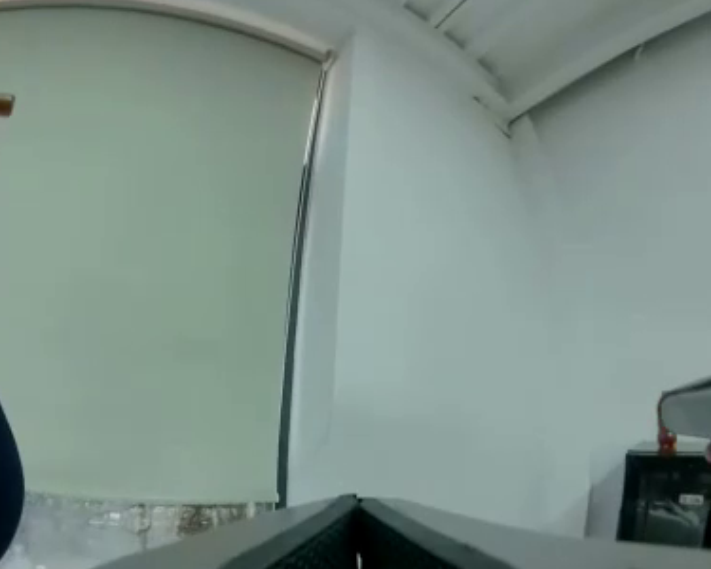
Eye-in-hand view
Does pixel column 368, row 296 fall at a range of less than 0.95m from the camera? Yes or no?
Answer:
yes
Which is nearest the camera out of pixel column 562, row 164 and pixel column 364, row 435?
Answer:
pixel column 364, row 435
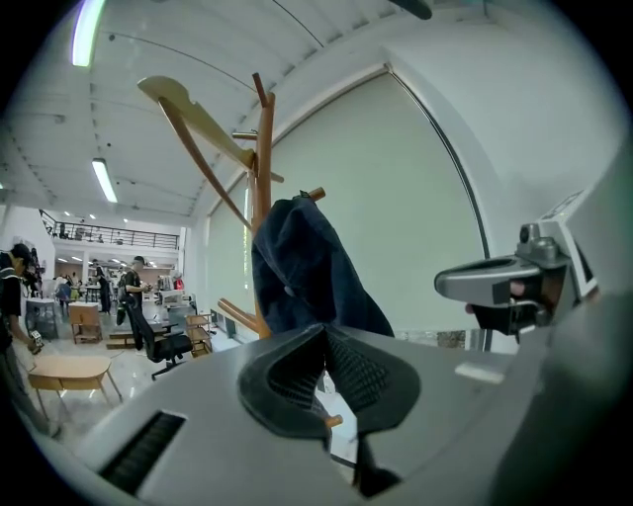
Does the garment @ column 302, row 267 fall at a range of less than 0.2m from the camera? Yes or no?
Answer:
yes
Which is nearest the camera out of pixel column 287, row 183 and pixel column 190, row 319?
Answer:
pixel column 287, row 183
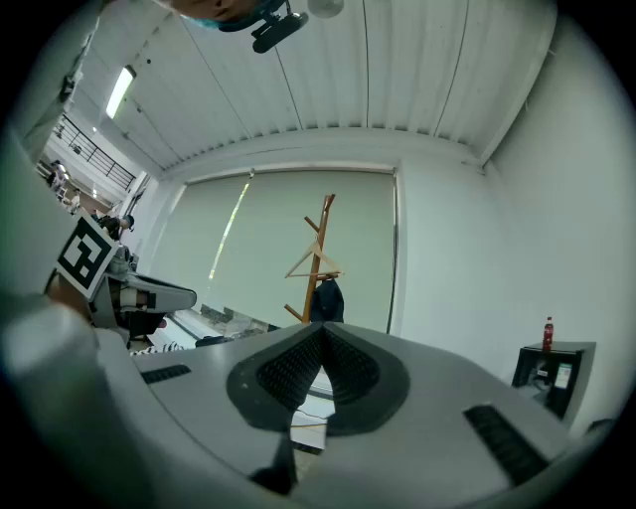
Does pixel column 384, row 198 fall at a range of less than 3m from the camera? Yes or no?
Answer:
yes
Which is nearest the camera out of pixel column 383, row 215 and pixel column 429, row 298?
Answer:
pixel column 429, row 298
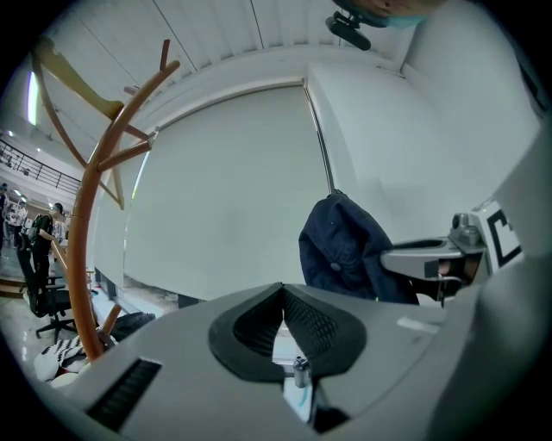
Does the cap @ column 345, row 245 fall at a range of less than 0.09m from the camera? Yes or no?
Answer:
no
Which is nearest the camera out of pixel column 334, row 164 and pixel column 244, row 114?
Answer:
pixel column 334, row 164
